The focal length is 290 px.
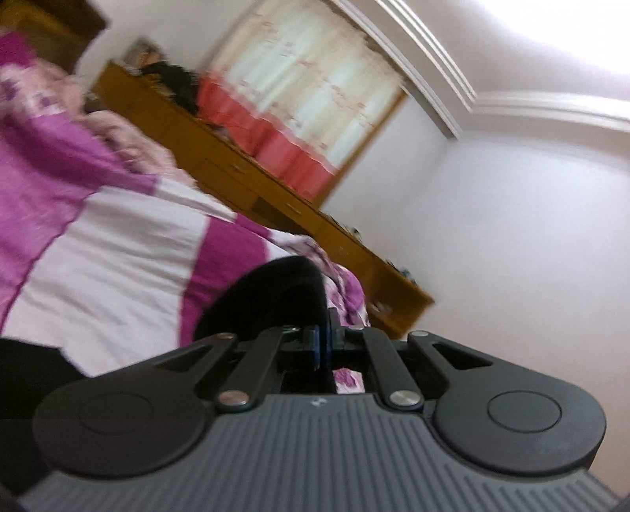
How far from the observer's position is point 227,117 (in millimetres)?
2361

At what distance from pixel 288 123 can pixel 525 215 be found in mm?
2221

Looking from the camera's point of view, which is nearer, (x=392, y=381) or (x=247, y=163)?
(x=392, y=381)

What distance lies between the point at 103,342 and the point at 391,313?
2.382 meters

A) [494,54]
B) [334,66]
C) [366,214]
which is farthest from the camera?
[366,214]

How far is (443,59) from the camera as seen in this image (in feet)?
7.329

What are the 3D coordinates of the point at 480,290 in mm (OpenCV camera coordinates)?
(1246, 361, 2017)

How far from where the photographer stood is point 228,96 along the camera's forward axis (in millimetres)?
2295

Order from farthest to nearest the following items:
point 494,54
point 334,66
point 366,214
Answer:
point 366,214
point 334,66
point 494,54

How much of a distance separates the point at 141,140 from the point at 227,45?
1.949m

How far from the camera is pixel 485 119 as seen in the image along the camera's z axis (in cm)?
258.7

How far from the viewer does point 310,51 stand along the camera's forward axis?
2.336 meters

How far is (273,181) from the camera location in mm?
2342

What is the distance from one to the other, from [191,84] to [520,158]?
3000 millimetres

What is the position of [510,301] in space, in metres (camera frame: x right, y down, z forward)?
(1.374, 0.414, 1.760)

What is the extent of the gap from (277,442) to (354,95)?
304.0 cm

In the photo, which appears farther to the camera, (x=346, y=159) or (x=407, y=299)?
(x=346, y=159)

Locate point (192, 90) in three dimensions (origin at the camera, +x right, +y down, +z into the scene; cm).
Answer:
(-103.4, -125.0, 198.8)

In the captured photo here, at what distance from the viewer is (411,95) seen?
288.7cm

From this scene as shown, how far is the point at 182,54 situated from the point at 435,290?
304.8 cm

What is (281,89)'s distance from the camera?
2.384 meters

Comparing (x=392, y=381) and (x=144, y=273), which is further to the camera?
(x=144, y=273)

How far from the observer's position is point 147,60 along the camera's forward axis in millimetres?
1772
